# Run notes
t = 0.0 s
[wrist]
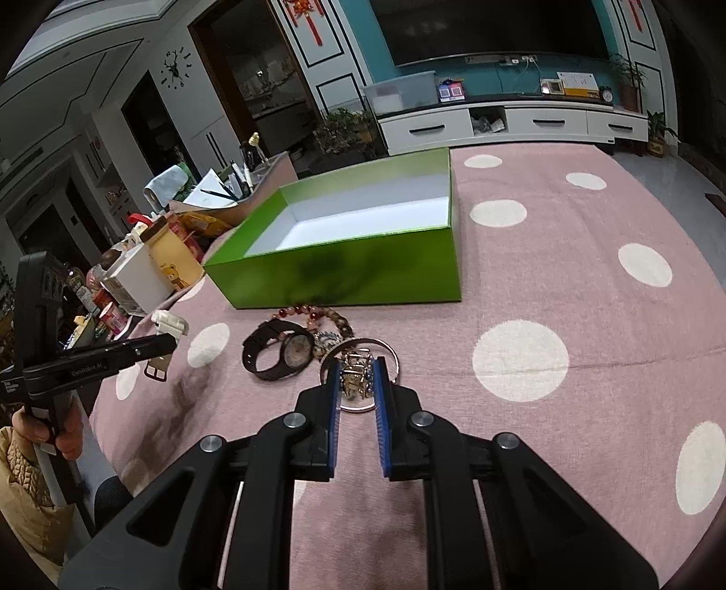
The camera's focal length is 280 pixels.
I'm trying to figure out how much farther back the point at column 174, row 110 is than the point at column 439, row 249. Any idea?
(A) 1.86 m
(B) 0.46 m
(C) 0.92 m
A
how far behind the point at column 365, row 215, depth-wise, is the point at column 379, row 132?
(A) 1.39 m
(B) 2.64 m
A
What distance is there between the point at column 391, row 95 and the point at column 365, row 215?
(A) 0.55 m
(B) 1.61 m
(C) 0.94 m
B
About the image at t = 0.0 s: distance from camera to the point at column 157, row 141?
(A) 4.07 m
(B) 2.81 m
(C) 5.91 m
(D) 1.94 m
B
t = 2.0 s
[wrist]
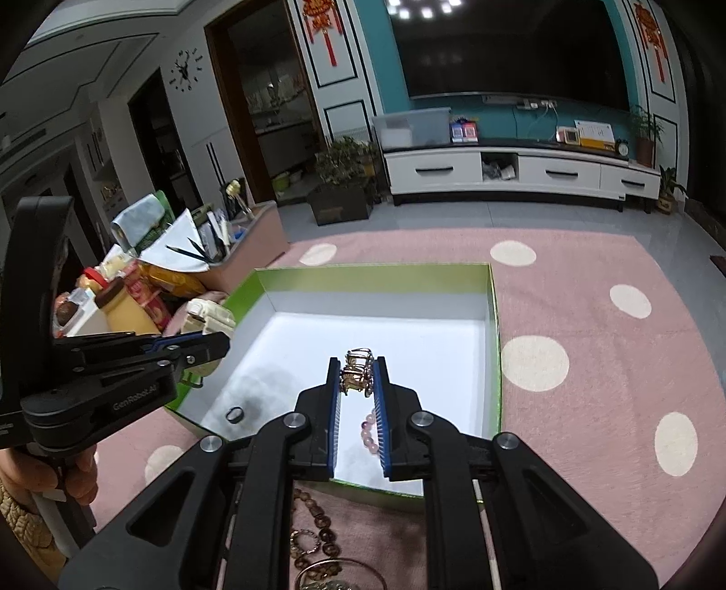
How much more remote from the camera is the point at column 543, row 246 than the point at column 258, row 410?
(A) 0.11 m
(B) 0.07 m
A
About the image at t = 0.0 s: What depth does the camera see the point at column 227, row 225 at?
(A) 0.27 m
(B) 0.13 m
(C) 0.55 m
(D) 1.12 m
C
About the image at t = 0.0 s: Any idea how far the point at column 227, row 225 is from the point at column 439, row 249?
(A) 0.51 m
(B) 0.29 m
A
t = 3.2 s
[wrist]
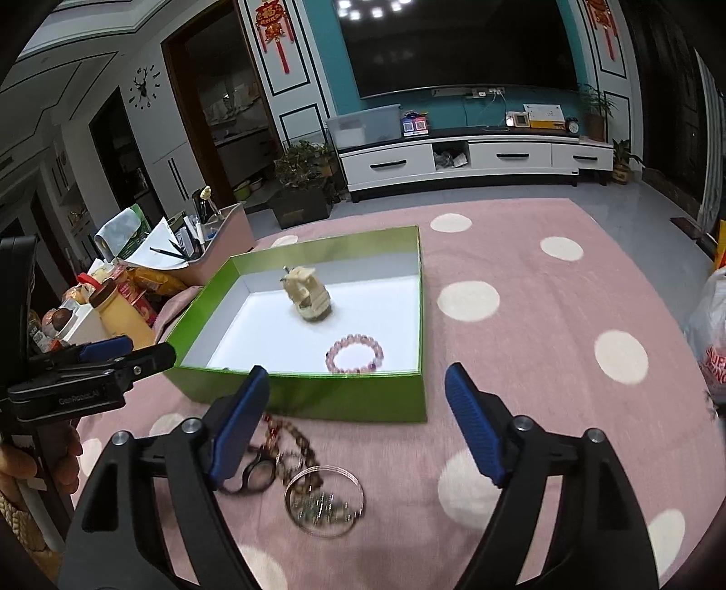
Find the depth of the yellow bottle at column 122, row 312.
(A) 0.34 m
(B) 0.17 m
A
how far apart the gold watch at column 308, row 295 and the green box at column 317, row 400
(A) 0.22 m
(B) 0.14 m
B
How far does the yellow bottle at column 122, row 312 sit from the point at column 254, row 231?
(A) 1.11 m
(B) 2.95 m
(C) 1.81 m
C
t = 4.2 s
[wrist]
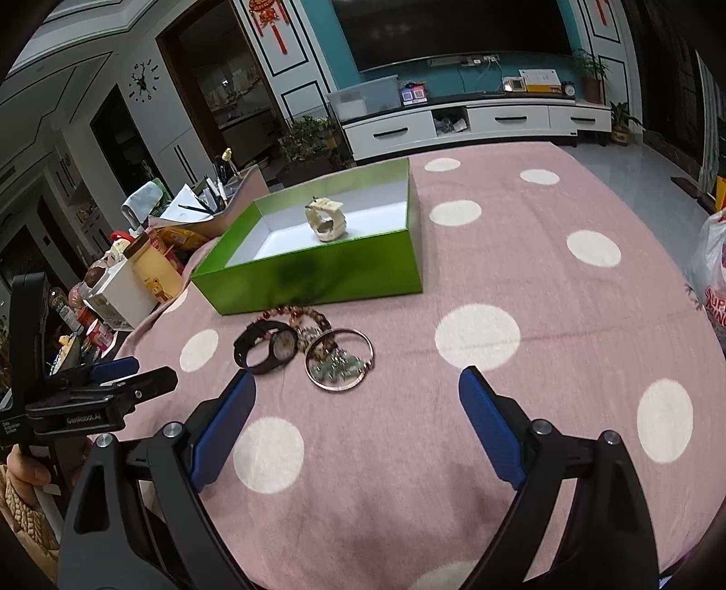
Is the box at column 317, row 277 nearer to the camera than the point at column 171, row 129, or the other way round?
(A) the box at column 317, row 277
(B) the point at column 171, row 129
A
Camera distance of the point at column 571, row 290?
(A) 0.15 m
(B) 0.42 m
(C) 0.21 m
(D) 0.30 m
C
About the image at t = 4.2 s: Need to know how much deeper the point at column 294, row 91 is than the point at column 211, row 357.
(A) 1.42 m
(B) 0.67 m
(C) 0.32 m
A
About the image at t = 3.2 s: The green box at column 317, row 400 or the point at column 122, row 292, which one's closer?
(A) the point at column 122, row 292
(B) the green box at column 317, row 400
B
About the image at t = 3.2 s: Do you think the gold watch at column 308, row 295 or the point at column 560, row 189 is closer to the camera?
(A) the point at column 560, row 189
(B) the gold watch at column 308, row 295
B
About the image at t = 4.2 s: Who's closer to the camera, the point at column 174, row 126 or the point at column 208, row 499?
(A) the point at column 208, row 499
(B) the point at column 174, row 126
A
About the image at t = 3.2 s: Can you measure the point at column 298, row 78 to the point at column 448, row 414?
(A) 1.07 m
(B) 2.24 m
B
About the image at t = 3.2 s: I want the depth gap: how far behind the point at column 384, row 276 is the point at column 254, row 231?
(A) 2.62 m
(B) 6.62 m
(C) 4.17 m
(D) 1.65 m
D
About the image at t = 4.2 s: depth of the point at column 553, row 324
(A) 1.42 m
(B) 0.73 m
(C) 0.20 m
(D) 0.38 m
C
